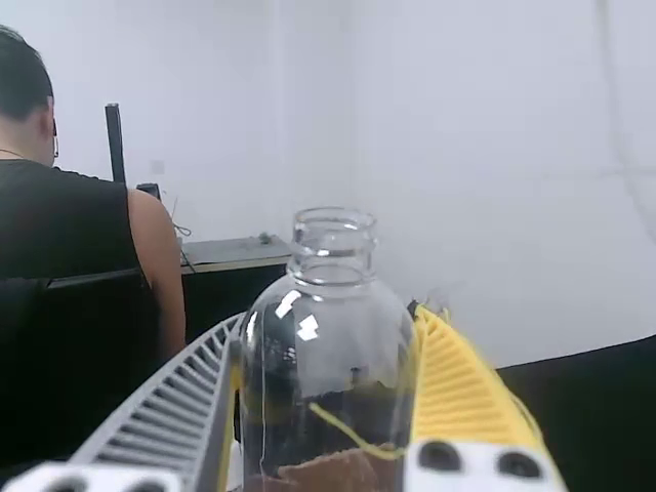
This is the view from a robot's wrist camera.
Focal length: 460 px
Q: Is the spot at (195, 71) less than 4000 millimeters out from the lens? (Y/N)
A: Y
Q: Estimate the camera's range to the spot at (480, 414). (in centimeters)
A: 8.9 centimeters.
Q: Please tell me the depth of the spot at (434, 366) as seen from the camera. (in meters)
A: 0.104 meters, roughly.
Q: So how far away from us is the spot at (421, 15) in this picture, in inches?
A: Looks like 41.3 inches.
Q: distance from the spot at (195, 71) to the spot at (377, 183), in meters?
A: Roughly 0.875 meters in a straight line.
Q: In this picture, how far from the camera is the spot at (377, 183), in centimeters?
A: Close to 131.3 centimeters.
